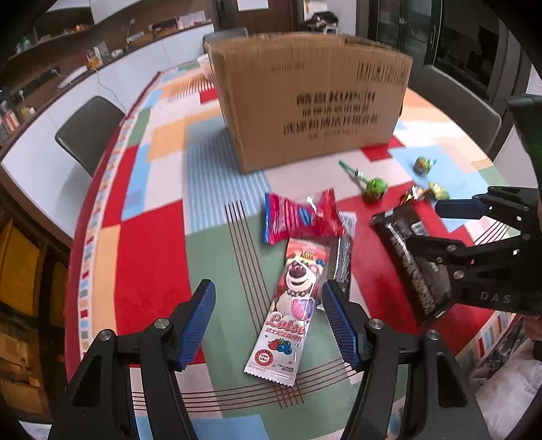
What's nearer the camera in this picture, the Lotso packet located at x=287, y=315 or the surface at x=370, y=269? -> the Lotso packet located at x=287, y=315
how far is it the Lotso packet located at x=287, y=315 to the surface at x=372, y=336 -> ~92 mm
What distance separates the surface at x=265, y=147 from the surface at x=351, y=300? -> ~179 mm
Which is nearer to the camera, would you say: the surface at x=244, y=144 or the surface at x=372, y=336? -> the surface at x=372, y=336
